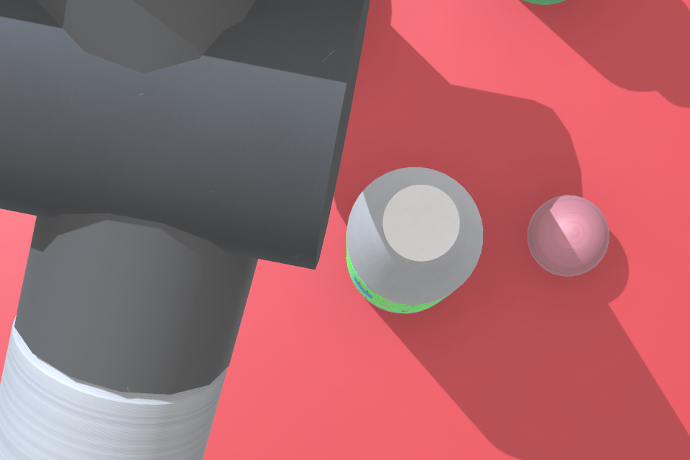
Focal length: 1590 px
Which is farther from the spot the photo was taken from, the surface at x=525, y=352 or the bottle near x=412, y=239? the surface at x=525, y=352
The surface at x=172, y=246 closer than the ball near x=568, y=236? Yes or no? yes
Depth-wise, the surface at x=85, y=445 or the surface at x=617, y=88: which comes first? the surface at x=85, y=445
Let me check the distance from the ball near x=568, y=236 to the surface at x=617, y=88. 9.3 cm
Is the surface at x=180, y=275 at a shallower depth than the surface at x=445, y=39? Yes or no? yes
